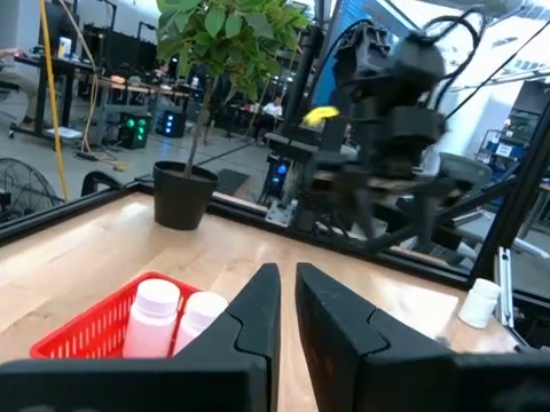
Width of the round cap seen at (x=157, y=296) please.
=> Roughly 35 millimeters
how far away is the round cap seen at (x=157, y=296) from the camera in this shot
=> Roughly 304 millimeters
